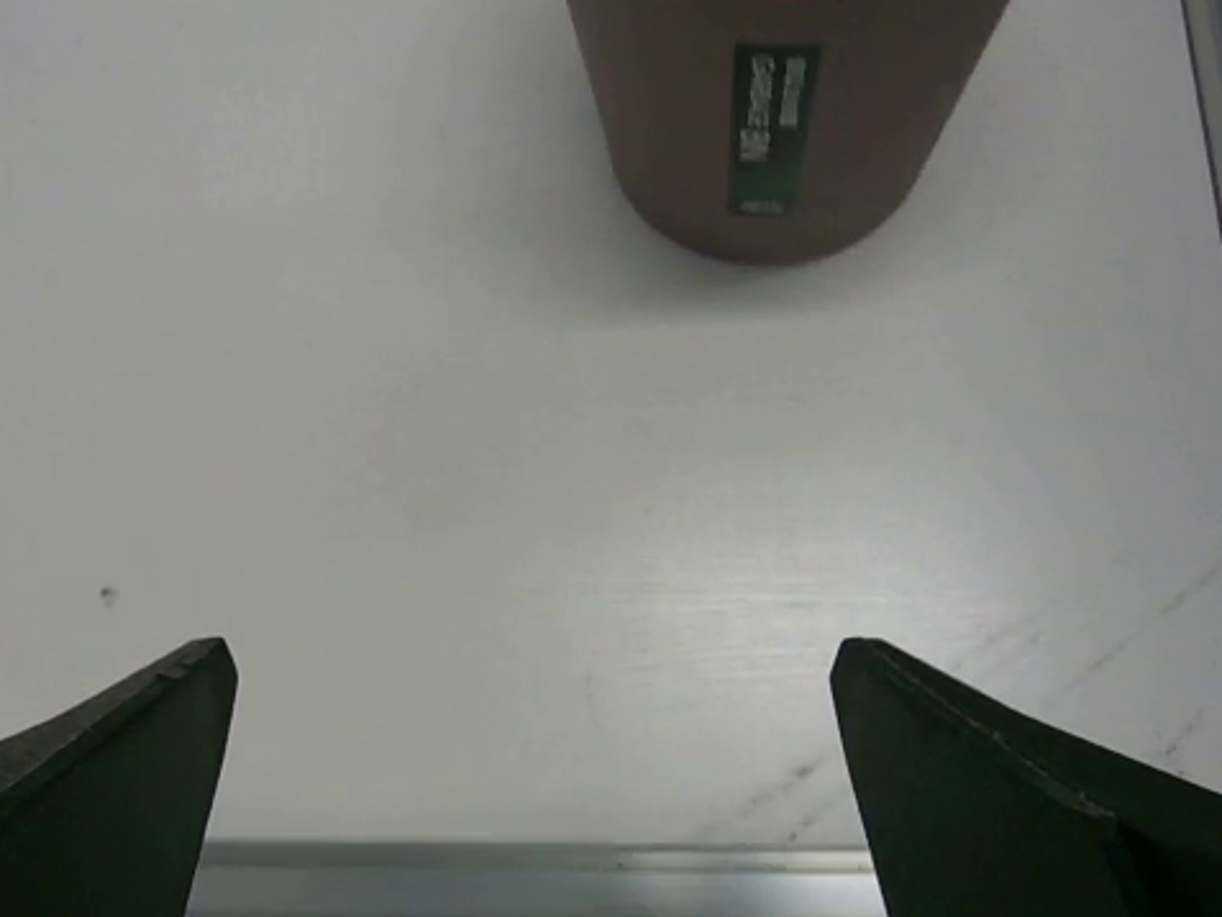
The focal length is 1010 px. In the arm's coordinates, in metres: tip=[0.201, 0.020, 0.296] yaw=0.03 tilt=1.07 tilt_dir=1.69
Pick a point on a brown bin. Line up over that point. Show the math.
Brown bin: at (782, 34)
Spot straight below the gripper: (653, 706)
Error right in the image ≈ 0.057 m
Error up in the image ≈ 0.194 m
Image right, in the arm's axes = (cos(yaw), sin(yaw)) = (cos(0.03), sin(0.03)) = (1.000, 0.030)
Image up, in the arm's axes = (-sin(yaw), cos(yaw)) = (-0.030, 1.000)
Move = error right × image right + error up × image up = 0.057 × (1.000, 0.030) + 0.194 × (-0.030, 1.000) = (0.051, 0.196) m
Goal = tip + move = (0.201, 0.020) + (0.051, 0.196) = (0.252, 0.216) m
Distance to move = √(0.051² + 0.196²) = 0.203 m
Lined up to begin with (within 0.02 m)? 0.203 ≥ 0.02, so no
